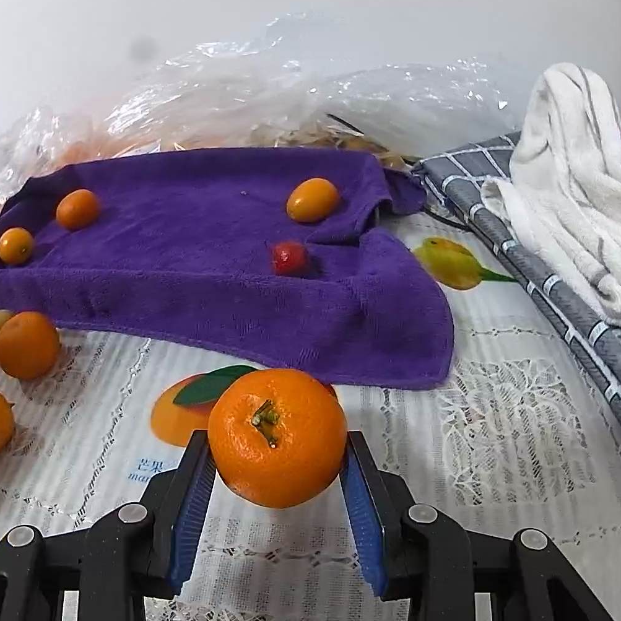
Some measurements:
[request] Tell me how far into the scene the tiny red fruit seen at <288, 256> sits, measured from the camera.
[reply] 8 inches
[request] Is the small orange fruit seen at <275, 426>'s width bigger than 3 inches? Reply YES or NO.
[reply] NO
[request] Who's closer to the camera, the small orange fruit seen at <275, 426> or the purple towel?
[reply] the small orange fruit
